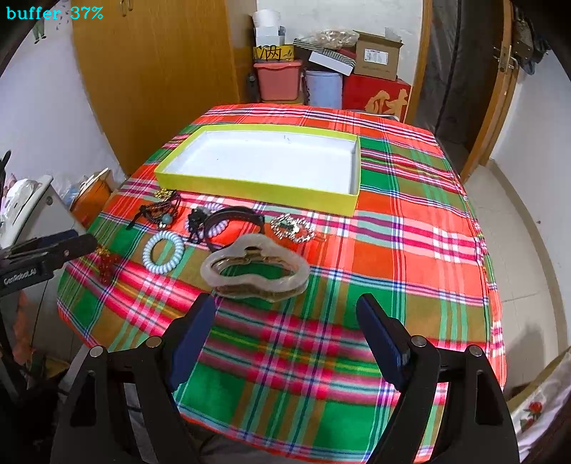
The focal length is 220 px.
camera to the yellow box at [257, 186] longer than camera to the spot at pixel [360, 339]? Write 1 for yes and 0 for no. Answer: 1
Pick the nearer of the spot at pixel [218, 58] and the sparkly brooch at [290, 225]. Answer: sparkly brooch at [290, 225]
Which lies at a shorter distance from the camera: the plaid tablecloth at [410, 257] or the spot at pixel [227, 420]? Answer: spot at pixel [227, 420]
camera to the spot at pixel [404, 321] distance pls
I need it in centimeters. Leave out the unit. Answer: 16.6
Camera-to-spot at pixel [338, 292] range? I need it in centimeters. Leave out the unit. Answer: 19.1
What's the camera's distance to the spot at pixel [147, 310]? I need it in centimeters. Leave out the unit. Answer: 18.3
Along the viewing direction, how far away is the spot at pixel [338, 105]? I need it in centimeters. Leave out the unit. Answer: 97.5
